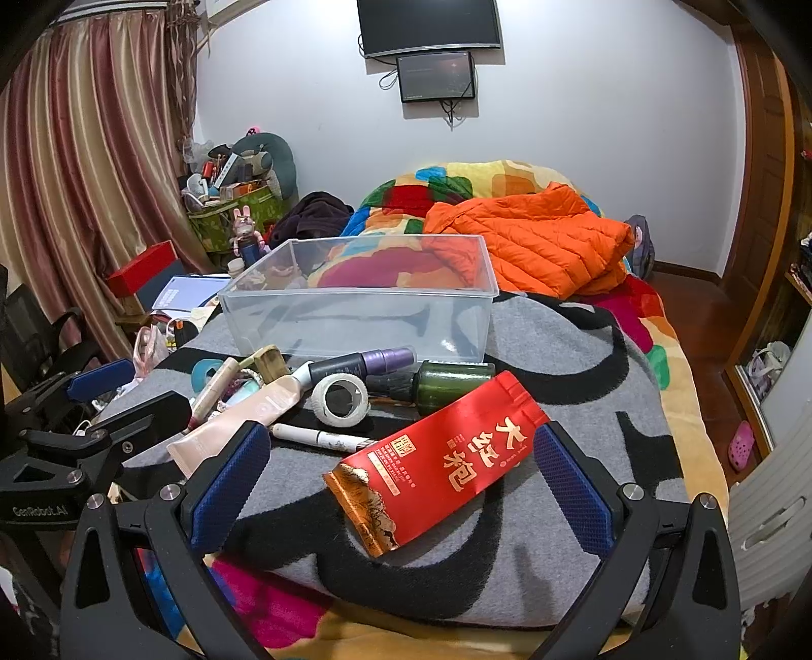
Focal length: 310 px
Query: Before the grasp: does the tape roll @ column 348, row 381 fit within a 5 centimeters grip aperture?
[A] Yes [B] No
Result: A
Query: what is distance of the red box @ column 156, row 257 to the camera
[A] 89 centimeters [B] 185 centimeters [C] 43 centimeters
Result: A
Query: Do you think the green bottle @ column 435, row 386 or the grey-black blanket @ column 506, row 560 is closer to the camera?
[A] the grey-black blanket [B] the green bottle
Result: A
